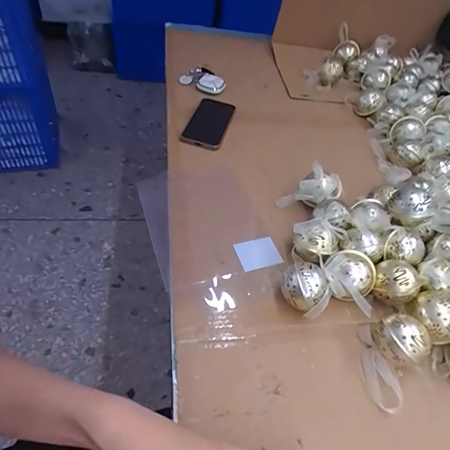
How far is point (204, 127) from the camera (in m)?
0.62
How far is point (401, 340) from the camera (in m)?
0.35
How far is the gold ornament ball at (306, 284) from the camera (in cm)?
39.4
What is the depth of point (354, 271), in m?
0.39
